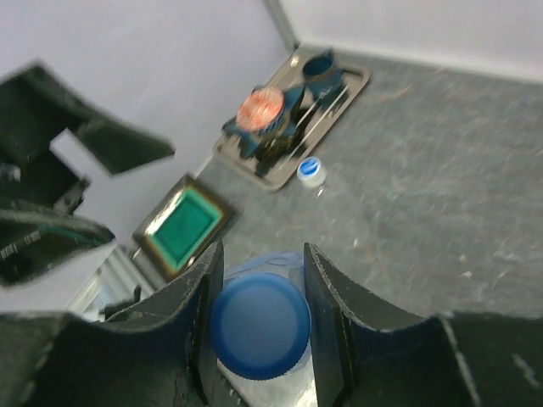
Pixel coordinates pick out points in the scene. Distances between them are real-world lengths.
The distance from point <397, 259> to point <428, 183> is 140 mm.
In camera coordinates, point <361, 281> has a depth of 526 mm.
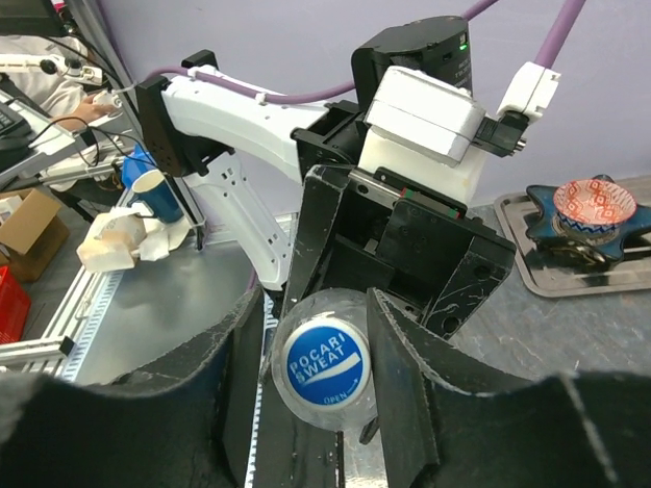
The distance from point <393, 134> to point <221, 373> is 121 mm.
In camera coordinates, point <169, 188> has a depth of 845 mm.
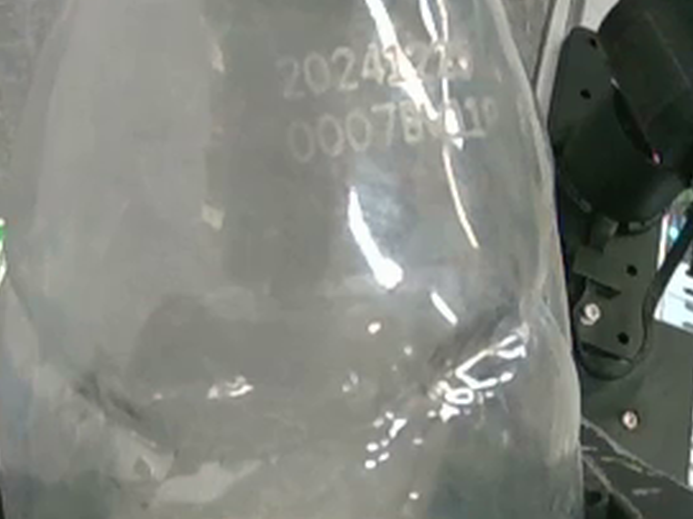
The distance from point <303, 49> to point <333, 233> is 14 mm.
In camera coordinates, point <177, 221> has a depth of 77 mm.
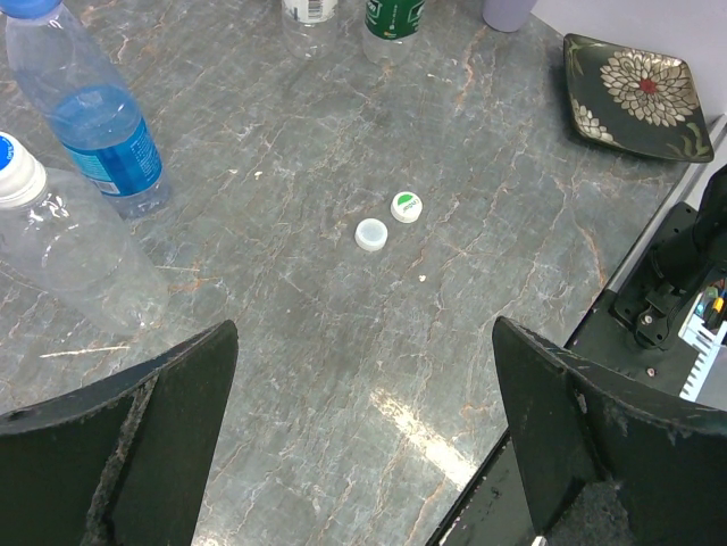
The distance from point <124, 362> to point <304, 76> is 375 mm.
In camera coordinates, point <585, 311> has a depth of 466 mm.
